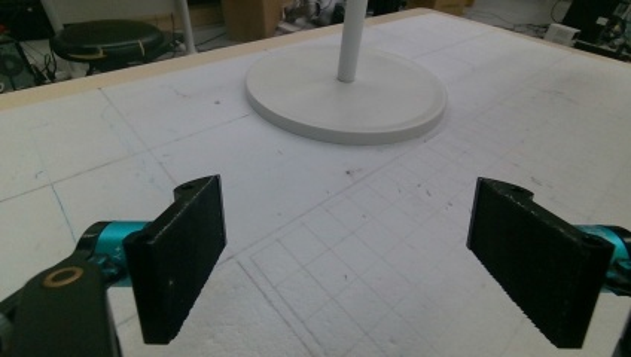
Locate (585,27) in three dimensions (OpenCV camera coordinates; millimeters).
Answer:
(1915, -1074, 2277)

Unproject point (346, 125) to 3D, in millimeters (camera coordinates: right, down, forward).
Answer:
(26, -45, 276)

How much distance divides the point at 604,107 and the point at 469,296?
34.8 centimetres

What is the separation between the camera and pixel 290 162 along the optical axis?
9.89 inches

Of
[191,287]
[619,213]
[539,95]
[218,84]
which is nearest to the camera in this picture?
[191,287]

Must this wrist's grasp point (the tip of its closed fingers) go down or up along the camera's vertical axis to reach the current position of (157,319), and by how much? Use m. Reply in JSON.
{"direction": "down", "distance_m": 0.023}

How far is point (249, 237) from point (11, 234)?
13.5 centimetres

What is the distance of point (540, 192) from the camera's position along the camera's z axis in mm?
244

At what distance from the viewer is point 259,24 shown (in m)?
2.318

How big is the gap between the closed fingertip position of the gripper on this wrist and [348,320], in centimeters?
7.7

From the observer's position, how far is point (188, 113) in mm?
298

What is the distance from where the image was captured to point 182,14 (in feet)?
5.905

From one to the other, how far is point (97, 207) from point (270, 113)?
0.496ft

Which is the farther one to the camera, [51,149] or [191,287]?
[51,149]

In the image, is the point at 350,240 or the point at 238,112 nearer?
the point at 350,240

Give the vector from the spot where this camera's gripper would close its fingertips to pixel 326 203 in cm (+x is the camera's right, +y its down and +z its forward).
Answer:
(-0.2, 0.9, 10.7)

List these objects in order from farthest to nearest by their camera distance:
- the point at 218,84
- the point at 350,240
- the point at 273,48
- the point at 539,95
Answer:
the point at 273,48
the point at 539,95
the point at 218,84
the point at 350,240

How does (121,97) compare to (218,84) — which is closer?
(121,97)

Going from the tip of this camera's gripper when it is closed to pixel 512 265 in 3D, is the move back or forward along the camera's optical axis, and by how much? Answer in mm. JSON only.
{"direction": "back", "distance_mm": 35}

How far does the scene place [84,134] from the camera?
0.862 ft

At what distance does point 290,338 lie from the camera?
150 millimetres

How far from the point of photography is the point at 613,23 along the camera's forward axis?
7.027 feet

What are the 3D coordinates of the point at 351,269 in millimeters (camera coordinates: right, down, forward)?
(20, 51, 181)

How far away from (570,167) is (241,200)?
0.274 metres

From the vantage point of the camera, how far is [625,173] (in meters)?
0.271

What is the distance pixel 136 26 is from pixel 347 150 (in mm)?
1127

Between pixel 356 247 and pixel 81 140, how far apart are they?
0.764 ft
